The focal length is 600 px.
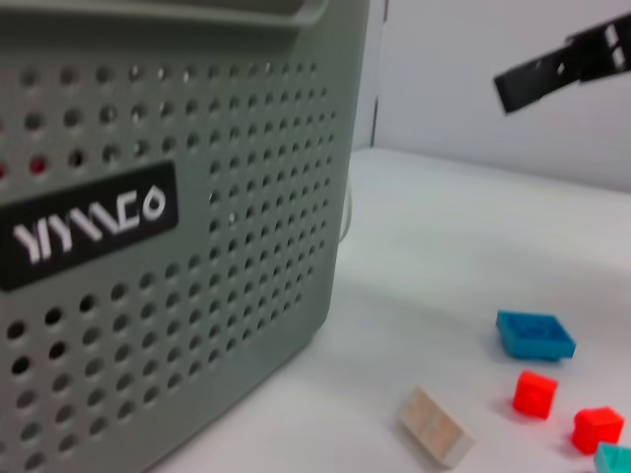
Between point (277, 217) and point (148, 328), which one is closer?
point (148, 328)

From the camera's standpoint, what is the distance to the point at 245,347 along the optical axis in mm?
242

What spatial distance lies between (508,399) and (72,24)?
0.24 metres

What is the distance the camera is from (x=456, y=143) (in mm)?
791

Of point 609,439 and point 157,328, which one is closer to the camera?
point 157,328

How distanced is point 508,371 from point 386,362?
0.06 metres

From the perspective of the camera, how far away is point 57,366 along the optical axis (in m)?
0.16

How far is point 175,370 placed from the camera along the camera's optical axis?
0.20 meters

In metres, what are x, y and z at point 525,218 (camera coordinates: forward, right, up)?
(0.561, 0.201, 0.021)

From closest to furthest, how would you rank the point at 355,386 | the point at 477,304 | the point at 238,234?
the point at 238,234, the point at 355,386, the point at 477,304

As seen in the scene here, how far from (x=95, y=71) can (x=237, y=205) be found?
0.07 meters

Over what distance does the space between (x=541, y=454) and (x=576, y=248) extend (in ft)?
0.93

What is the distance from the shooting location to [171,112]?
0.17m

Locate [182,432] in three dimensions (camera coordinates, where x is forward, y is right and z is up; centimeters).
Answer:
(21.9, -4.6, -7.0)

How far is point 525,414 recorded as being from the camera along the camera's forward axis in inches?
10.64

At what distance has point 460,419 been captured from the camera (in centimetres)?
26.4

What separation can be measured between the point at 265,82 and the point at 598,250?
0.38 metres

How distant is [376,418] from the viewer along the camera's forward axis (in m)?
0.26

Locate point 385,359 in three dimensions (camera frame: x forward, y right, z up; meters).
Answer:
(0.306, 0.038, -0.061)

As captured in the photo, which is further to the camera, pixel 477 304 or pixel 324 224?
pixel 477 304

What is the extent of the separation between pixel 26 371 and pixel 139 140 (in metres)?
0.07

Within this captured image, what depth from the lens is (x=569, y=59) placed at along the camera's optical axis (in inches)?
11.47

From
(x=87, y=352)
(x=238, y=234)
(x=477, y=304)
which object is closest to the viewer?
(x=87, y=352)
